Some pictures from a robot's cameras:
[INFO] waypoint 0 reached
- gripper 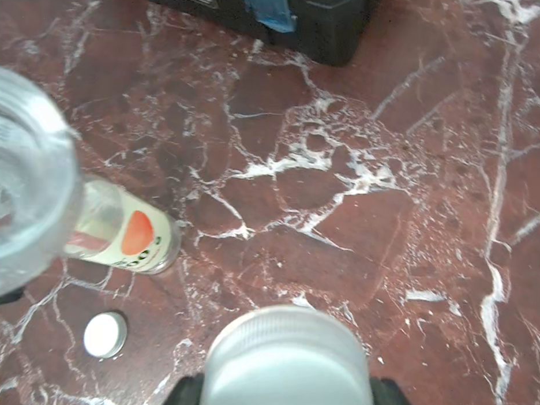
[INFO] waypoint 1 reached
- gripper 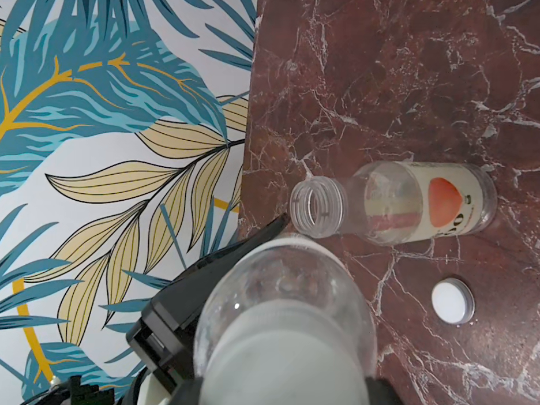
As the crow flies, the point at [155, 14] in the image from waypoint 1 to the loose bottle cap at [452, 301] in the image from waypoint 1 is 0.639 meters.
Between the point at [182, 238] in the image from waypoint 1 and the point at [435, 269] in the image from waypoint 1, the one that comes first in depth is the point at [435, 269] in the image from waypoint 1.
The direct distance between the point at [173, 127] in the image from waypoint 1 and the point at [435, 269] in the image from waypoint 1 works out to 0.540 meters.
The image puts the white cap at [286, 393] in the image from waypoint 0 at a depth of 0.089 meters.
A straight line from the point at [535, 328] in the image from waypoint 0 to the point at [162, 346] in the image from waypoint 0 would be 0.349 meters long.
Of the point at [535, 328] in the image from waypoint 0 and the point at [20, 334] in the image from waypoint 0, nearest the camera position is the point at [535, 328] in the image from waypoint 0.
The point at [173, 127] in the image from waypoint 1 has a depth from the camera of 0.757 meters.
